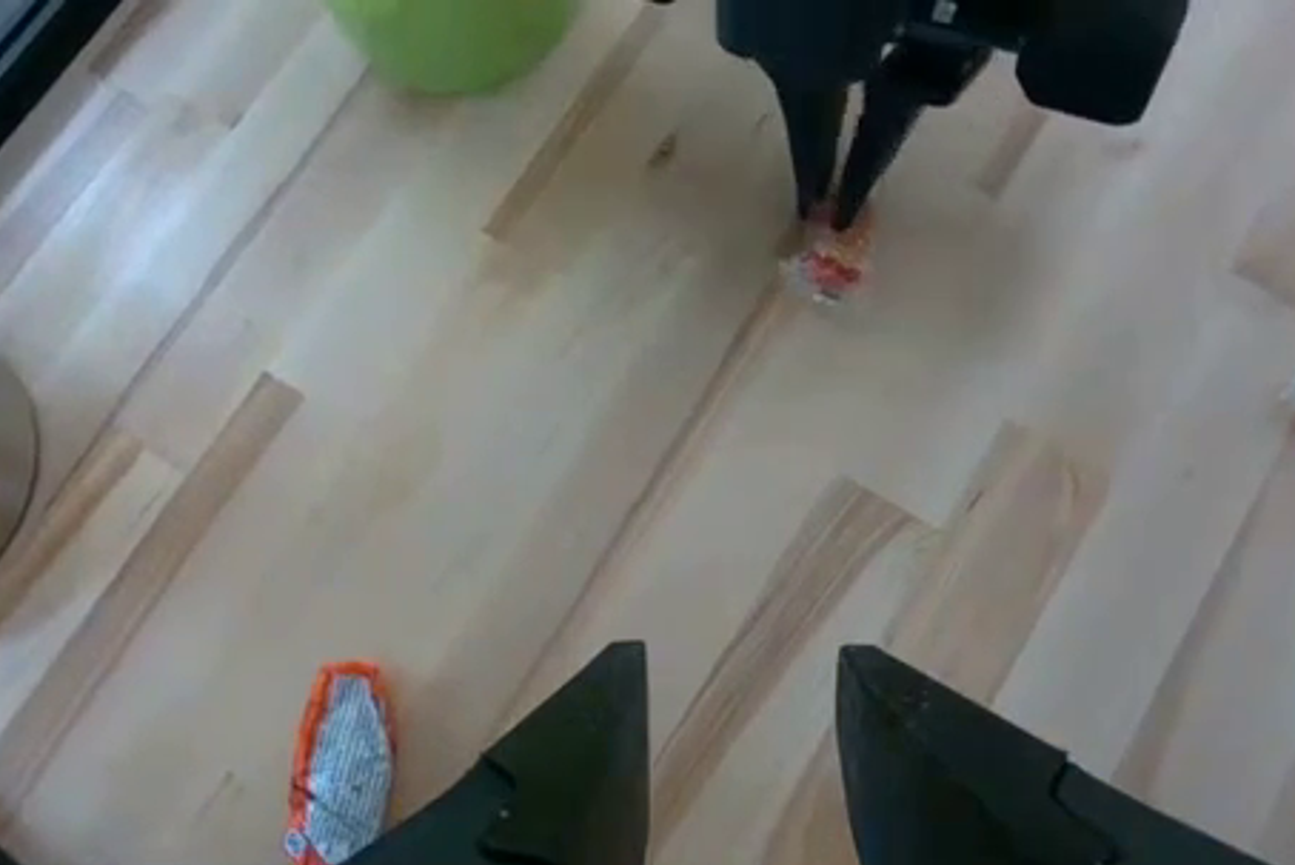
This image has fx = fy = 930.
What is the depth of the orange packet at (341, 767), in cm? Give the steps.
True size ≈ 3.3 cm
Endpoints: (296, 762), (392, 774)
Size in the image = √((392 − 296)² + (774 − 762)²) = 97 px
Depth = focal length × true size ÷ size in the image = 930 × 3.3 ÷ 97 = 31.6 cm
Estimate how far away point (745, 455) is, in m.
0.344
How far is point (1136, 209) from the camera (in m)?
0.350
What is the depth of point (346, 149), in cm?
39.9
